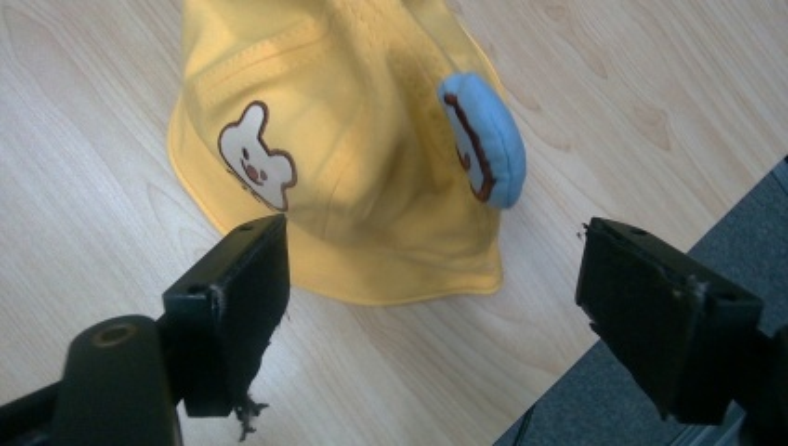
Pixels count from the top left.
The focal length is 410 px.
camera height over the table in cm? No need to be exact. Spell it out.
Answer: Twenty-four centimetres.
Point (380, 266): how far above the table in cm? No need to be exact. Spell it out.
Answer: Two centimetres.
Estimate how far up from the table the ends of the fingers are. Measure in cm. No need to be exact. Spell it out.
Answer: Thirteen centimetres.
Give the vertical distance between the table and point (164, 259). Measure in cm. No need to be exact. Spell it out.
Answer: Zero centimetres.
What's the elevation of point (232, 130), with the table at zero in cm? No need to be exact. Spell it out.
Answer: Eight centimetres.
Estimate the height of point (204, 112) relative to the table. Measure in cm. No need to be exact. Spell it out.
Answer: Seven centimetres.
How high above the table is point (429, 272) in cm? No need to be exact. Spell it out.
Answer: Two centimetres.
